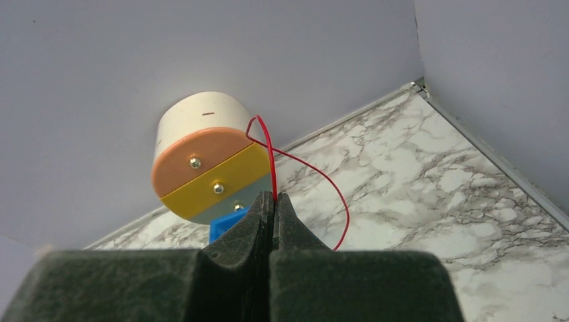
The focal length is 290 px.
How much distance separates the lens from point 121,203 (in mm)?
800

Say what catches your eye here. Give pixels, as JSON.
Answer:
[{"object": "cable", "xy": [273, 172]}]

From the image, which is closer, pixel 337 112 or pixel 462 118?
pixel 462 118

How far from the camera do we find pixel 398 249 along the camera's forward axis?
484mm

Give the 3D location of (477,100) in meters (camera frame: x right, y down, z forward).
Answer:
(0.366, -0.118, 0.551)

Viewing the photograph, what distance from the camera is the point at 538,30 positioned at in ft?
1.18

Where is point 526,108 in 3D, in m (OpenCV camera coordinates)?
(0.365, -0.083, 0.436)

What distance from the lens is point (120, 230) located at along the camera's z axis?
0.85 m

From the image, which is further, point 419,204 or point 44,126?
point 44,126

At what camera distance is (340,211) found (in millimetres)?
578

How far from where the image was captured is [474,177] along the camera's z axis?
0.51 m

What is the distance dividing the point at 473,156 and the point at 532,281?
22.5 centimetres

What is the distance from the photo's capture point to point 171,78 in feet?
1.98

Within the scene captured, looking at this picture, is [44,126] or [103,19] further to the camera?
[44,126]

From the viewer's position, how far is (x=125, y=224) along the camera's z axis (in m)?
0.86

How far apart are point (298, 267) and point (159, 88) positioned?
66.0cm

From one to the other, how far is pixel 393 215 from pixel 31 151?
0.78 m

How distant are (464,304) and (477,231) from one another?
0.376 ft
